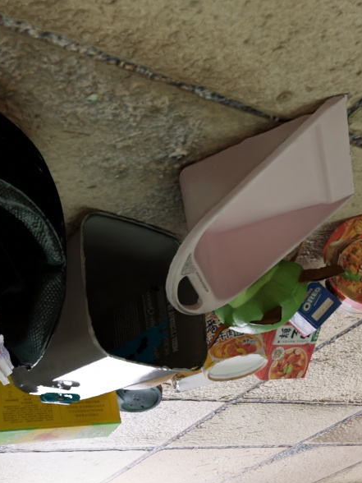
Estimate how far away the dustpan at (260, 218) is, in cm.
91.9
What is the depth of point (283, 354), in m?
1.318
